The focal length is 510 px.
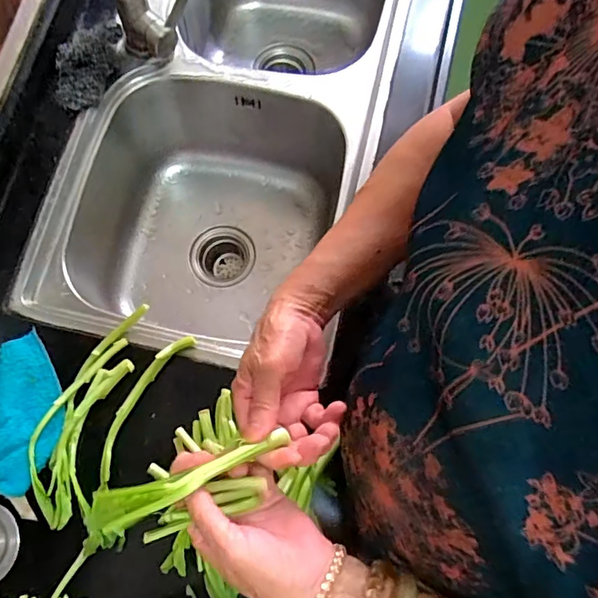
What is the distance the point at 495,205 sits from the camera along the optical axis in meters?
0.24

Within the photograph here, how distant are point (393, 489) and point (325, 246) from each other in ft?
0.67

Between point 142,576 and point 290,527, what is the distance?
0.26m

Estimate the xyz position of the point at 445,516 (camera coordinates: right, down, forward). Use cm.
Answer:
(8.0, 12.4, 29.3)

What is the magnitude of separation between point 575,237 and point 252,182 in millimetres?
754

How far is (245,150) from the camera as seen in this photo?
0.90 meters

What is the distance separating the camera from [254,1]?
1017 millimetres

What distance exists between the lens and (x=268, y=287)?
0.86 metres

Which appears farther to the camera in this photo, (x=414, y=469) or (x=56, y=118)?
(x=56, y=118)

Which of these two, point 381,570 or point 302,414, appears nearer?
point 381,570

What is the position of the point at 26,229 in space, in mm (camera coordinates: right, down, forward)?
(-388, -97, 680)

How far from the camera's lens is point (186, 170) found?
0.92 metres

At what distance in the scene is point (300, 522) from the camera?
0.38 meters

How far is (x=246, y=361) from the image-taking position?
0.40m

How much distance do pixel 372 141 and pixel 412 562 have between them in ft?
1.75

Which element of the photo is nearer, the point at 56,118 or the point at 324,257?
the point at 324,257

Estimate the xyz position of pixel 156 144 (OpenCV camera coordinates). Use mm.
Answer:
(-255, -267, 881)

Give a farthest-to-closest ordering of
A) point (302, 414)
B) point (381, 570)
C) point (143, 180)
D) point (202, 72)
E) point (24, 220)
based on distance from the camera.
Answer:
1. point (143, 180)
2. point (202, 72)
3. point (24, 220)
4. point (302, 414)
5. point (381, 570)

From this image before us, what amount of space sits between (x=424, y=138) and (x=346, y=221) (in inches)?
3.70

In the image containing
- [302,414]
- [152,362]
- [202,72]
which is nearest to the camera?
[302,414]

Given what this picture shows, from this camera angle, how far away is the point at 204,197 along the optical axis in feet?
3.00

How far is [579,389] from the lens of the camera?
0.21 metres

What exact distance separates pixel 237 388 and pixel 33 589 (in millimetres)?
358
